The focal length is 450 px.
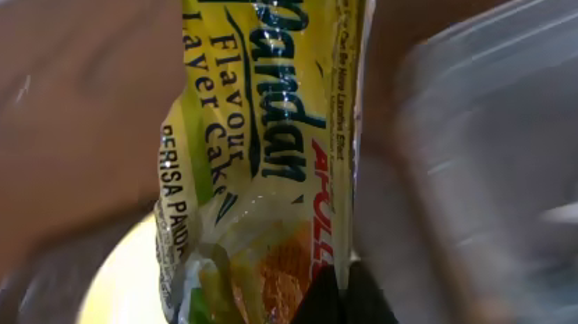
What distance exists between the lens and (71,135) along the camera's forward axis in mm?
347

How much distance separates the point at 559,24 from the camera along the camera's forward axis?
259mm

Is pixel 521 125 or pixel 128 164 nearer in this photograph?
pixel 521 125

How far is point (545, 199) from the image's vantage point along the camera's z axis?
0.246m

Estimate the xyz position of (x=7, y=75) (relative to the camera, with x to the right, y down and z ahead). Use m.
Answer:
(-0.218, -0.068, 0.371)

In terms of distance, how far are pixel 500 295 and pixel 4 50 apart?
402 mm

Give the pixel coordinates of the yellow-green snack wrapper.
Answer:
(263, 127)

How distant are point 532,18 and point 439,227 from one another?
0.144 m

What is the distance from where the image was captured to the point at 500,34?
0.885ft

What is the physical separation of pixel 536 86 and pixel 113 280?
285 mm

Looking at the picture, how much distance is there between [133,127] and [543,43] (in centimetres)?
28.1

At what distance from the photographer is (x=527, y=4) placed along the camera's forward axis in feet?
0.879

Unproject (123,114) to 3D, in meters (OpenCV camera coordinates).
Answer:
(-0.118, -0.035, 0.338)

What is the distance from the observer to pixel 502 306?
0.247 metres

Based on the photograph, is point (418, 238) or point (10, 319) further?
point (10, 319)

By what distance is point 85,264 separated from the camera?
12.75 inches

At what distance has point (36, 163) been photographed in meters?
0.351

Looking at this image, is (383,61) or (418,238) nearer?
(418,238)
